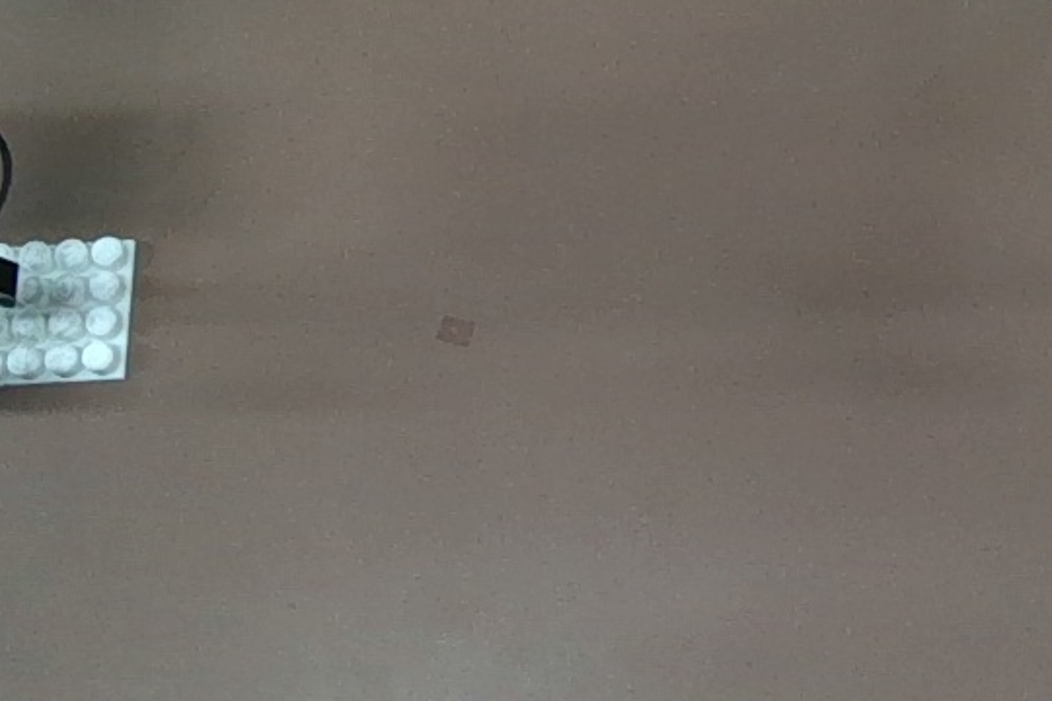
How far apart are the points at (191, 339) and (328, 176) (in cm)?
18.9
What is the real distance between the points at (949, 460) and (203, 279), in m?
0.668
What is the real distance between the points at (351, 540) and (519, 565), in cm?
14.0
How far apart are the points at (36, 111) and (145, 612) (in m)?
0.480
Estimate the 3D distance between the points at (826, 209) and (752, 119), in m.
0.110
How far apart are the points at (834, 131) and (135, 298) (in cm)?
64.5
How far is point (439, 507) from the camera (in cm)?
106.0
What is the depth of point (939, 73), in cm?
119.0
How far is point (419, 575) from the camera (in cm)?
104.1
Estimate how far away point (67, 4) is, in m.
1.215
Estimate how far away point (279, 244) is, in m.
1.137
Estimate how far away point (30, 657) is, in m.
1.018
